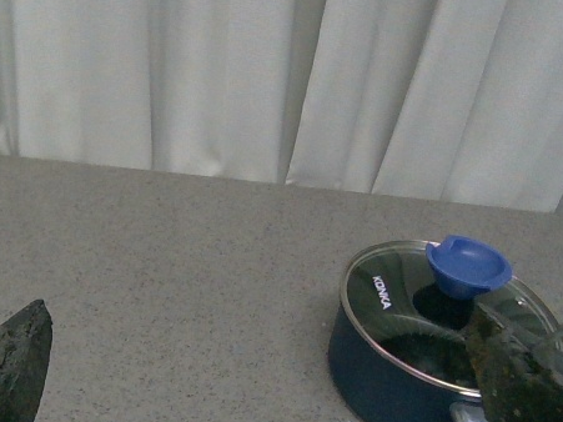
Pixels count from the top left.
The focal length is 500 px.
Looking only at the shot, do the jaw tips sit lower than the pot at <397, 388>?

No.

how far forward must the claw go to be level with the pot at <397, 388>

16.7cm.

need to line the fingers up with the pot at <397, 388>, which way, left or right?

right

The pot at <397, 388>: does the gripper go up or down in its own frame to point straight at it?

Down.

